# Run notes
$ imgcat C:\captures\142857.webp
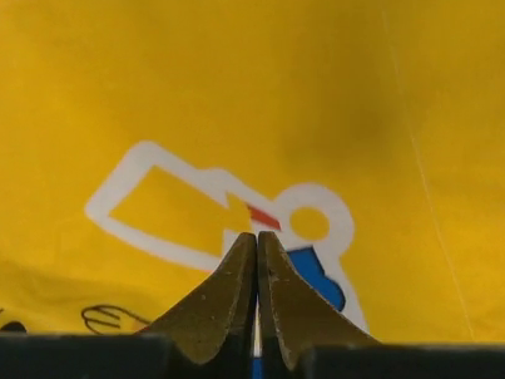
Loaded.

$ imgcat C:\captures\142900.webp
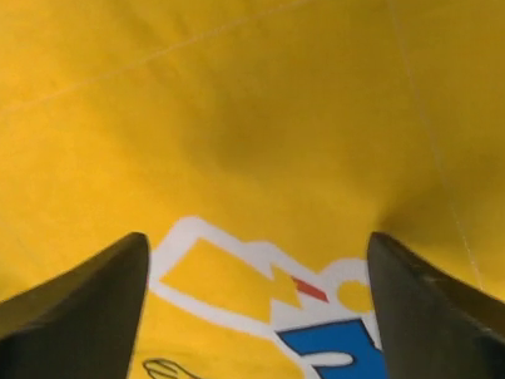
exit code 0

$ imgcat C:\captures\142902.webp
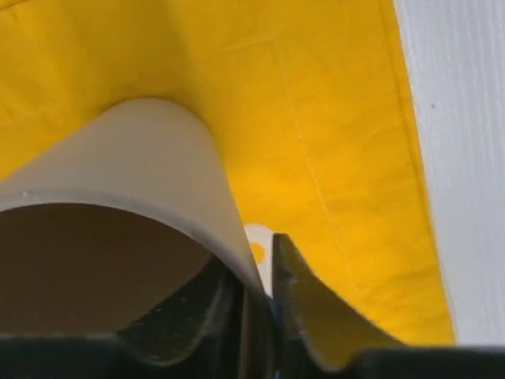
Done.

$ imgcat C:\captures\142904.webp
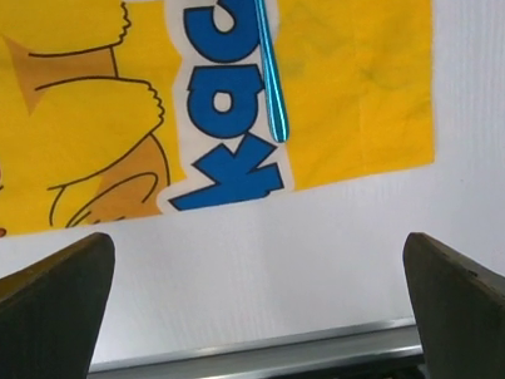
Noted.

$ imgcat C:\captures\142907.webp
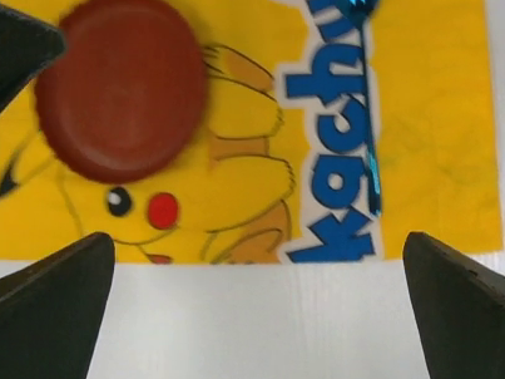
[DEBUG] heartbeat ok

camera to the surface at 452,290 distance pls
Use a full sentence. The image puts the surface at 452,290 at a depth of 11.3 cm.
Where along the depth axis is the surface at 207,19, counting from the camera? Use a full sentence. The distance from the camera to the surface at 207,19 comes out to 42.7 cm.
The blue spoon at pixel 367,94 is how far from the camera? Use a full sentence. The depth at the blue spoon at pixel 367,94 is 39.1 cm.
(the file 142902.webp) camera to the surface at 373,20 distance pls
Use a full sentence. The depth of the surface at 373,20 is 20.0 cm.
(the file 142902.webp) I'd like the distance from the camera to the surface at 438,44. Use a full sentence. Looking through the camera, the surface at 438,44 is about 20.7 cm away.
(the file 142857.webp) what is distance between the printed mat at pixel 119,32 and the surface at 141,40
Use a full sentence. As the crow flies, the printed mat at pixel 119,32 to the surface at 141,40 is 0.8 cm.
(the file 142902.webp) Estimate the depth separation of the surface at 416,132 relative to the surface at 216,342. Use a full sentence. The distance from the camera to the surface at 416,132 exceeds that to the surface at 216,342 by 15.1 cm.
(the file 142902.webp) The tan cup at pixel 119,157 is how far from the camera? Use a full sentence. Seen from the camera, the tan cup at pixel 119,157 lies at a depth of 12.6 cm.
